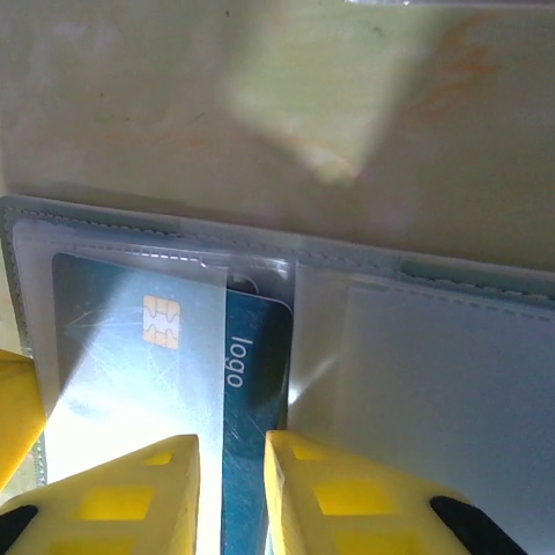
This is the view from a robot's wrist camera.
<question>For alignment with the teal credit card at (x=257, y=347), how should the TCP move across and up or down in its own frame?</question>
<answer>right 0.5cm, then up 2.3cm</answer>
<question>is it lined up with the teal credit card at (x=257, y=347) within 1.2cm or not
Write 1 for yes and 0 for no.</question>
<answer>0</answer>
